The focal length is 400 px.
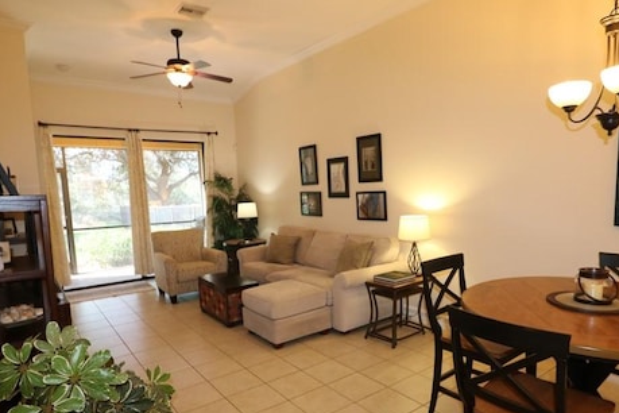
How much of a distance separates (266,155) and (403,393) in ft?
15.6

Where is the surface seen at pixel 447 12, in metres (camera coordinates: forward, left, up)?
(3.80, -1.27, 1.77)

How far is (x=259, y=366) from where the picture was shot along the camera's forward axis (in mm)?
3346

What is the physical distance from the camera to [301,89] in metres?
5.73

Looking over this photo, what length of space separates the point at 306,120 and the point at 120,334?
351 cm

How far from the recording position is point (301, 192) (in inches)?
234

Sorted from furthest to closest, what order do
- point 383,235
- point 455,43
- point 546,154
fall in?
1. point 383,235
2. point 455,43
3. point 546,154

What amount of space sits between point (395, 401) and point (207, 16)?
396cm

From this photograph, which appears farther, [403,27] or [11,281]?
[403,27]

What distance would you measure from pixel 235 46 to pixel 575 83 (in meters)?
4.01

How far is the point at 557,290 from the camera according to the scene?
2.19 m

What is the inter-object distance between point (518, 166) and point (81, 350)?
10.8 feet

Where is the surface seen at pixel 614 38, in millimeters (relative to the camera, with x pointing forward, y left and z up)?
(2383, -1795, 981)

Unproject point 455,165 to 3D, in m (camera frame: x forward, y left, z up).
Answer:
(3.80, -1.38, 0.38)

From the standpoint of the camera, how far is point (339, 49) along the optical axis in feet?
16.5

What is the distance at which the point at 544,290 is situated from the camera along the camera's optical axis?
2204 millimetres

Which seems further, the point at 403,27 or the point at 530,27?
the point at 403,27

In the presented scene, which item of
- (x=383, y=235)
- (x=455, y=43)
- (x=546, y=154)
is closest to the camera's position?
(x=546, y=154)

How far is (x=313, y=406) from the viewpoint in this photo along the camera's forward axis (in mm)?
2666

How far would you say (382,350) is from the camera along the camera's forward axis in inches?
140

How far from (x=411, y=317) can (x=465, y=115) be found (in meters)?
2.13

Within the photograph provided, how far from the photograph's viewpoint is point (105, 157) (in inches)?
263

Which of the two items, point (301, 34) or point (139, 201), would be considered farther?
point (139, 201)
